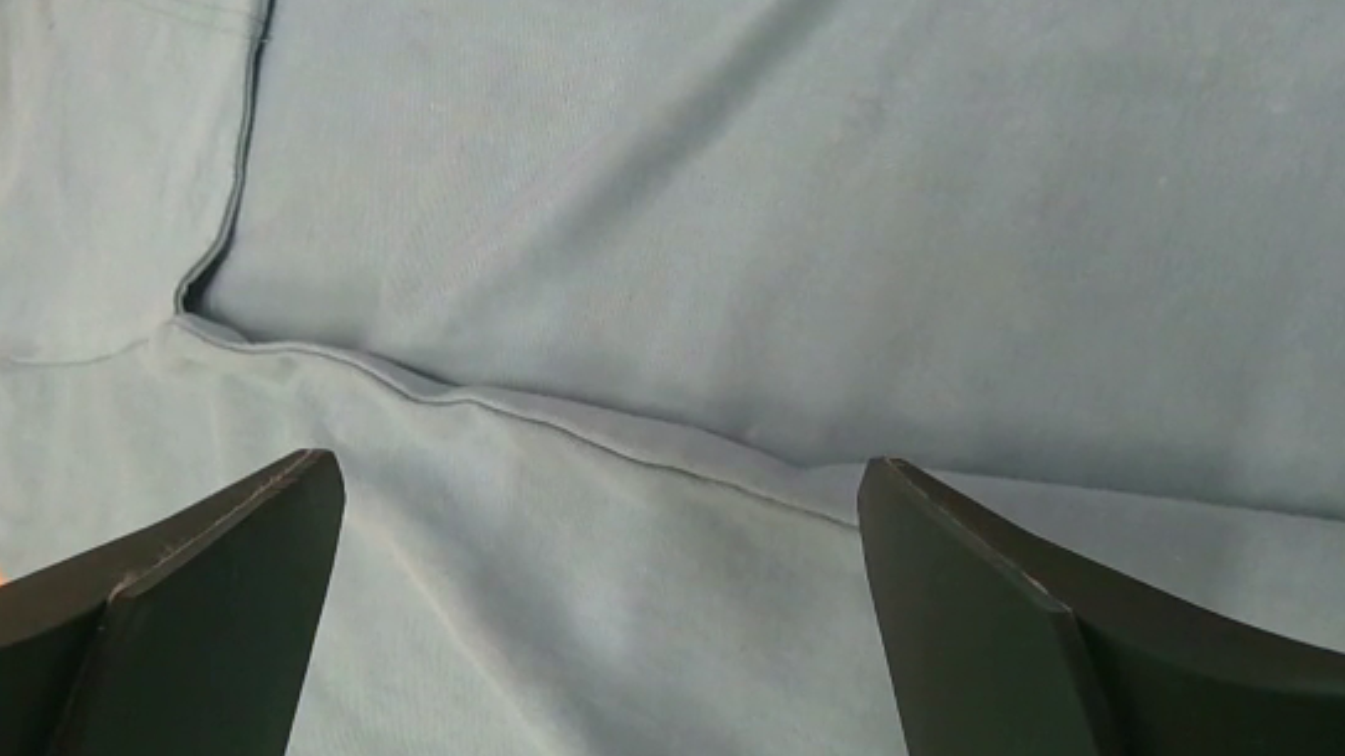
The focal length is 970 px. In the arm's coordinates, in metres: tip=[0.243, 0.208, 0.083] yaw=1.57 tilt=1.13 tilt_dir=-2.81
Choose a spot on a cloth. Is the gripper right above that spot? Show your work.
Cloth: pixel (620, 157)
Going straight down, the gripper lands at: (778, 496)
Gap right in the picture ≈ -0.038 m
Gap up in the picture ≈ 0.082 m
Picture right, in the arm's axes = (cos(yaw), sin(yaw)) = (cos(1.57), sin(1.57)) = (0.001, 1.000)
Picture up, in the arm's axes = (-sin(yaw), cos(yaw)) = (-1.000, 0.001)
Move = gap right × picture right + gap up × picture up = -0.038 × (0.001, 1.000) + 0.082 × (-1.000, 0.001) = (-0.082, -0.038) m
Goal = tip + move = (0.243, 0.208) + (-0.082, -0.038) = (0.161, 0.170) m
Length of the move = √((-0.082)² + (-0.038)²) = 0.090 m
Lined up (within 0.02 m)? 0.090 ≥ 0.02, so no
